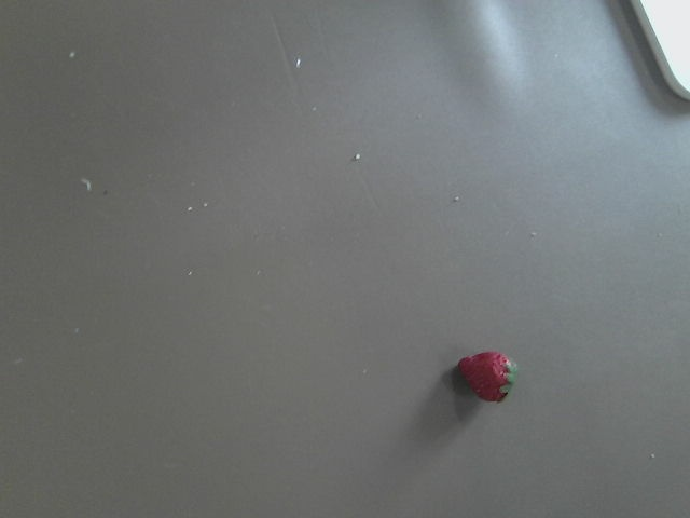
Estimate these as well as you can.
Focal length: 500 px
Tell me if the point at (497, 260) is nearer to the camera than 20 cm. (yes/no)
no

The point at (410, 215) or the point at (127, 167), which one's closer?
point at (127, 167)

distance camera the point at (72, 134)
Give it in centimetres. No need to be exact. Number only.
30

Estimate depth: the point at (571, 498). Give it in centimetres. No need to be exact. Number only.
34

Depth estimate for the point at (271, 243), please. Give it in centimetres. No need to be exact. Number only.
32

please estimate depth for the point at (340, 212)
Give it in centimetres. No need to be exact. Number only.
34

